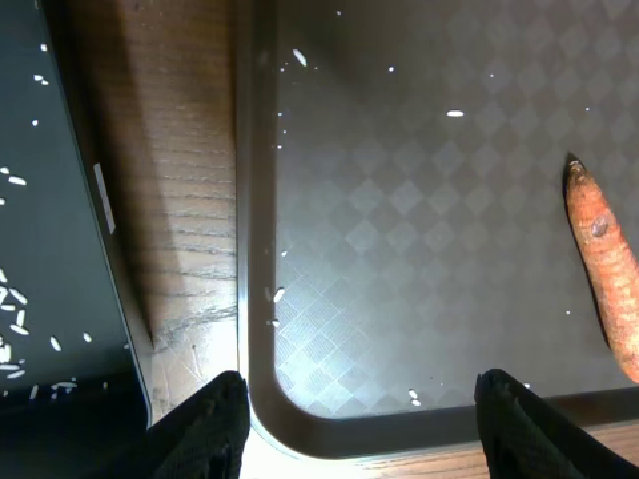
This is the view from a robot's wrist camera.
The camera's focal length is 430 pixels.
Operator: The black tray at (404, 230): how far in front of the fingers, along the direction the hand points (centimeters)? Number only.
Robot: 10.5
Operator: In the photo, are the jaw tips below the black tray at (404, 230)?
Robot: yes
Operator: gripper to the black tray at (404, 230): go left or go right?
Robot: right
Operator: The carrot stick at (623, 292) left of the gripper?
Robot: no
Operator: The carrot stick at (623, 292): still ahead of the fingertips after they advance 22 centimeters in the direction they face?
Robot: no
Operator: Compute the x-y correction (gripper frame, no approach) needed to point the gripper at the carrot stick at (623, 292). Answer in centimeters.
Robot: right by 12.8, down by 4.2
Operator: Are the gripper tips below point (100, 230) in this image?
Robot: yes
